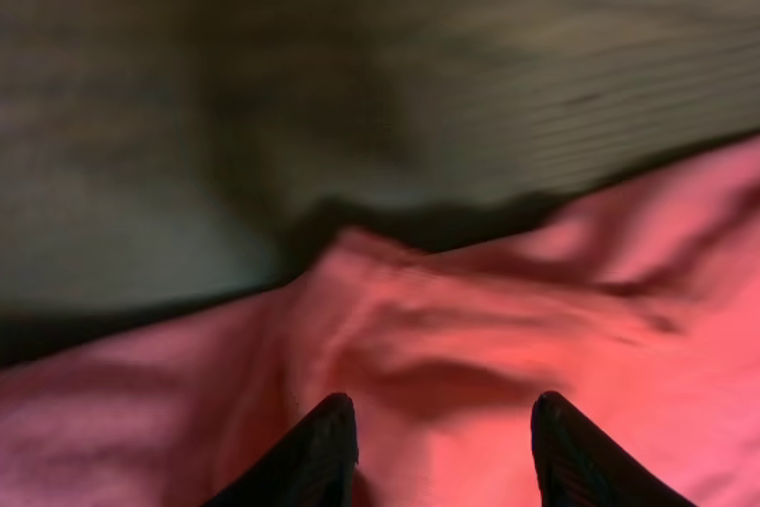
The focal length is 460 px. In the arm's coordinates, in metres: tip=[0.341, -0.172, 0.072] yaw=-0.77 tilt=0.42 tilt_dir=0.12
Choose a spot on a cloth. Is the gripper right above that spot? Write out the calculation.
Cloth: at (684, 307)
Spot straight below the gripper: (399, 342)
Offset right in the picture ≈ 0.112 m
Offset up in the picture ≈ 0.003 m
Picture right, in the arm's axes = (cos(yaw), sin(yaw)) = (cos(-0.77), sin(-0.77)) = (0.718, -0.696)
Picture up, in the arm's axes = (-sin(yaw), cos(yaw)) = (0.696, 0.718)
Move = offset right · picture right + offset up · picture up = 0.112 · (0.718, -0.696) + 0.003 · (0.696, 0.718) = (0.083, -0.076) m
Goal = tip + move = (0.341, -0.172) + (0.083, -0.076) = (0.424, -0.248) m
Distance to move = √(0.083² + (-0.076)²) = 0.113 m
Lined up (within 0.02 m)? 0.113 ≥ 0.02, so no
